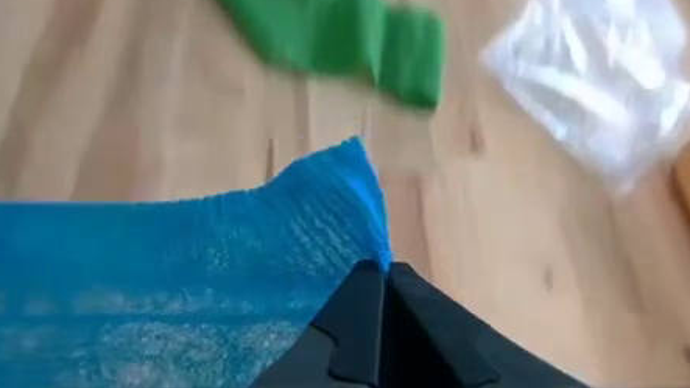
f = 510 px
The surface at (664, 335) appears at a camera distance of 32cm.
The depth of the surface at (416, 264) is 30cm.
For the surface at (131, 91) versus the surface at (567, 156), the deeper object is the surface at (567, 156).
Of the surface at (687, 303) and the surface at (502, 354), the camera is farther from the surface at (687, 303).
